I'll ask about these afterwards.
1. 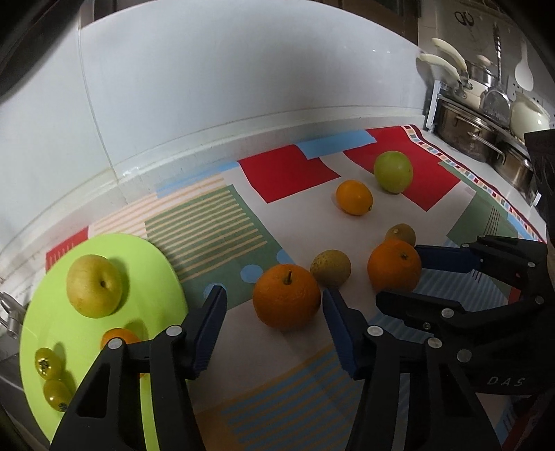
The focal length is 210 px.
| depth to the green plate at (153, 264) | 14.4cm |
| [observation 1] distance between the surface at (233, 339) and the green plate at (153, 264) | 8.3cm |
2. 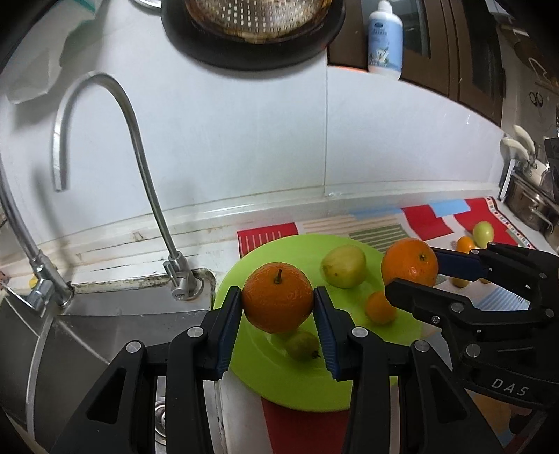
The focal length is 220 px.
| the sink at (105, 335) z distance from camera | 20.3cm |
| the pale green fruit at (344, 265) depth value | 21.2cm |
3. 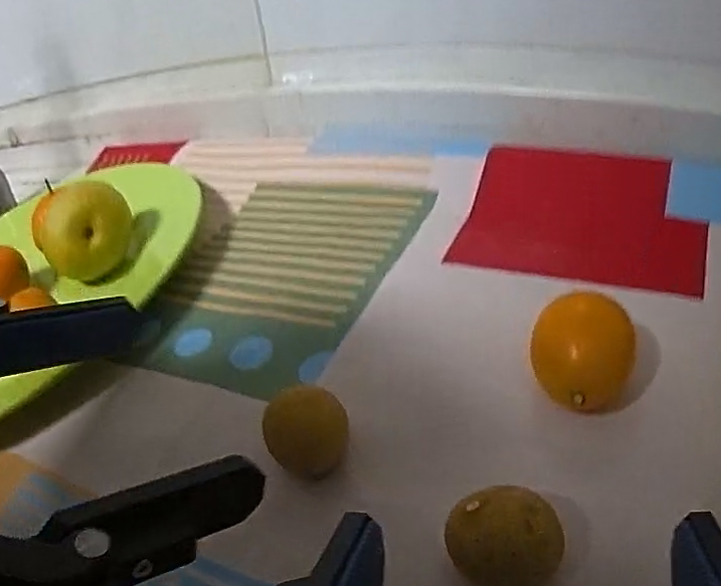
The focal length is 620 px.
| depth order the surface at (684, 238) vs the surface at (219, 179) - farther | the surface at (219, 179) |
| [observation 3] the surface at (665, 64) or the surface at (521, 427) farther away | the surface at (665, 64) |
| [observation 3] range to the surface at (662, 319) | 20.1cm |
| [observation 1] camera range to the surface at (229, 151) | 24.7cm |
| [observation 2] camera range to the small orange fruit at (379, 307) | 18.2cm |
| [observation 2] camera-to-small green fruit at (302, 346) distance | 16.0cm |
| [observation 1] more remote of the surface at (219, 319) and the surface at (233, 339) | the surface at (233, 339) |
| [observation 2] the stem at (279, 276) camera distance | 10.7cm |
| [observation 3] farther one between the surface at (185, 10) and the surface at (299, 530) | the surface at (185, 10) |
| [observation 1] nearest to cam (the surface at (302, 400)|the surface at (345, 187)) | the surface at (302, 400) |
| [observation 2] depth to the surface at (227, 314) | 9.0cm |
